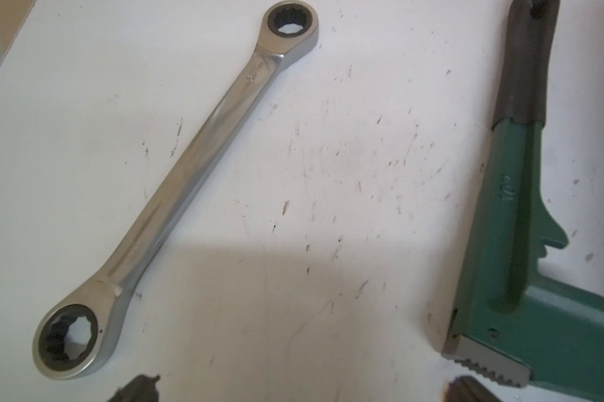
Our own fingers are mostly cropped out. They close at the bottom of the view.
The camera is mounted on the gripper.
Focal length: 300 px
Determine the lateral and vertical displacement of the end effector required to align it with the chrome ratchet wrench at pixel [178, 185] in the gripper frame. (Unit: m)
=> 0.068 metres left, 0.030 metres up
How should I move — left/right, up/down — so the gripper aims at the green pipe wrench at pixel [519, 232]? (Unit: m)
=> 0.097 metres right, 0.023 metres up
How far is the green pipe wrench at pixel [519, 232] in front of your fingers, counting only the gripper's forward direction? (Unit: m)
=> Around 0.056 metres
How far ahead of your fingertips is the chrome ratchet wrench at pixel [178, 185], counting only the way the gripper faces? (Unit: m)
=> Around 0.090 metres
